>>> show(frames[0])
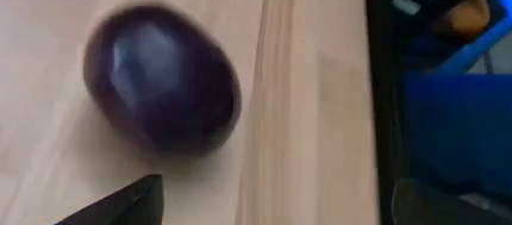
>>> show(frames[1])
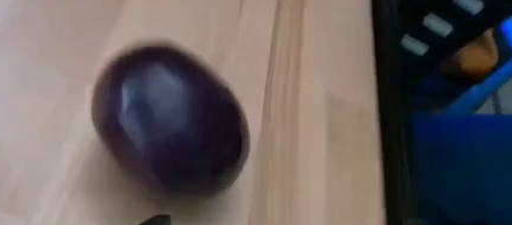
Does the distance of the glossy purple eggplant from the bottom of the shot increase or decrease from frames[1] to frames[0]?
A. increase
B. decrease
A
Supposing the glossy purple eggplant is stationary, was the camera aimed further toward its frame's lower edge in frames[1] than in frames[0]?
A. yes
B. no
B
